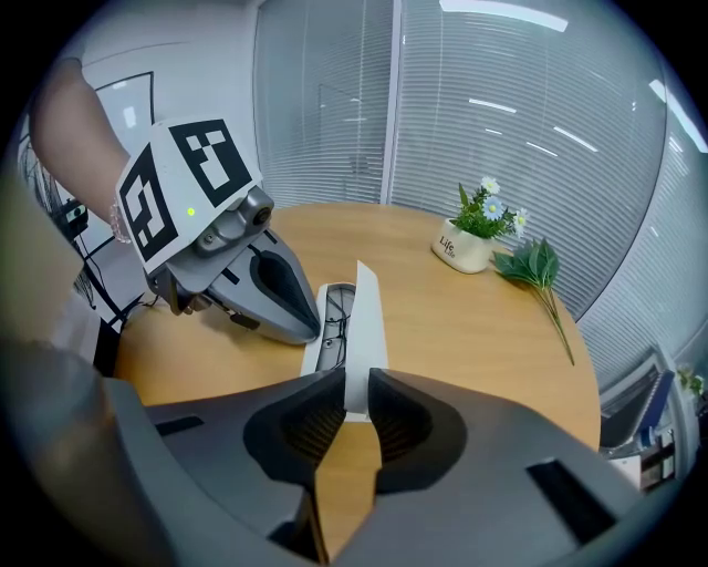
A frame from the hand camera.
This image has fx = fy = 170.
Q: Does pixel (x=454, y=205) lie beyond 0.3 metres of the camera? Answer yes or no.
A: yes
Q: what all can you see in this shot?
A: A round wooden table with an open white case holding something with thin dark frames, a potted flower arrangement, a loose leafy sprig, two grey grippers, one with black-and-white markers and a person's arm behind it, and window blinds.
Q: Looking at this photo, what's the depth of the upright lid at (x=364, y=316)?
A: 0.159 metres
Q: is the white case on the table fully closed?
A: No, its lid is standing open and the inside is visible.
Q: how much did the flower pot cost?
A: Can't tell the price from a photo.
